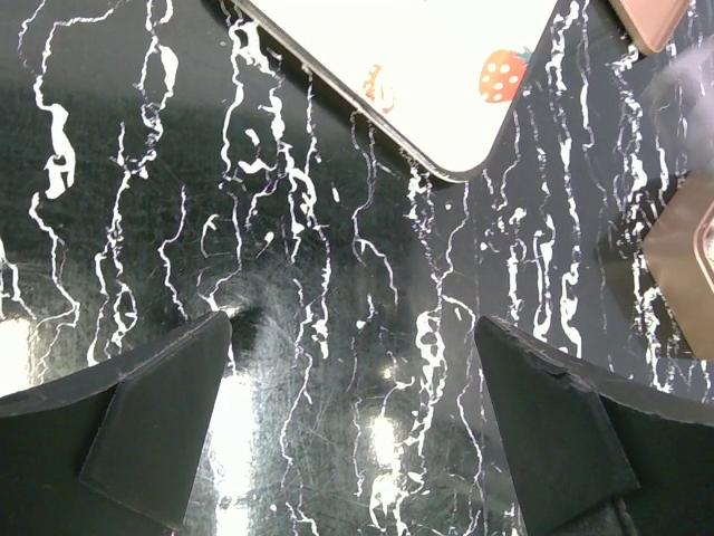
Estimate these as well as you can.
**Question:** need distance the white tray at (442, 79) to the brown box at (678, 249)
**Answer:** Approx. 32 cm.

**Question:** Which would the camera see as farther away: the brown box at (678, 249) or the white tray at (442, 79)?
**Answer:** The brown box.

